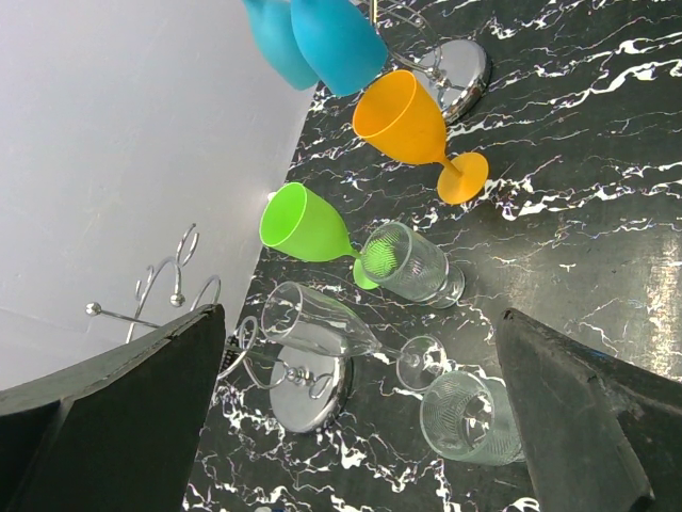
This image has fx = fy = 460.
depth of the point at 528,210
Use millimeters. 506
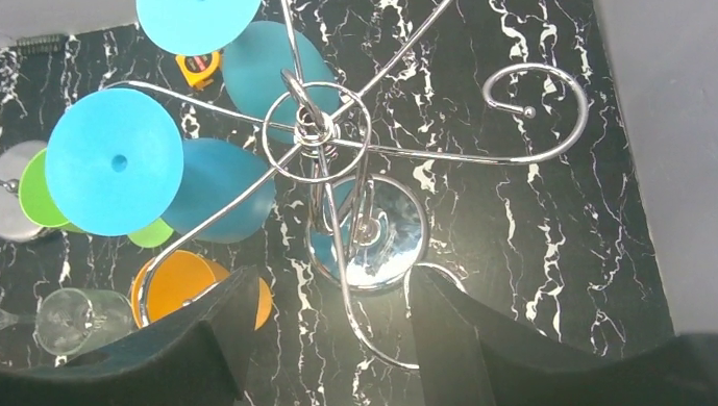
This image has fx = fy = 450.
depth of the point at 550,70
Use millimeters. 548
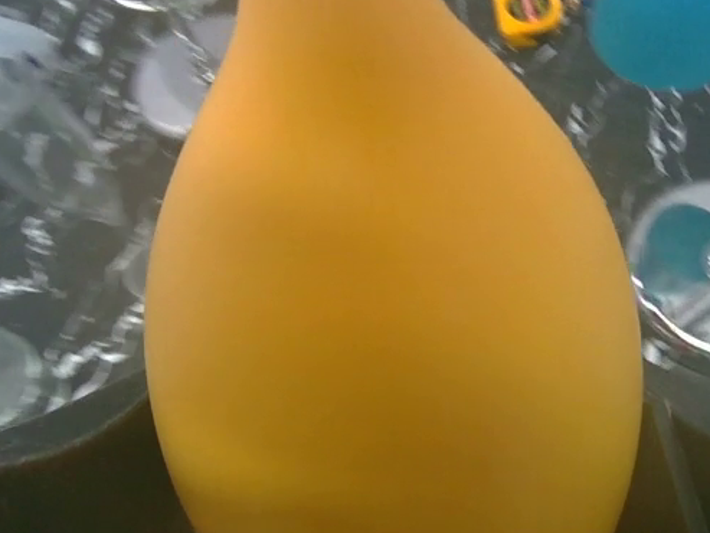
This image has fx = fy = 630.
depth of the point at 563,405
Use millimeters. 67
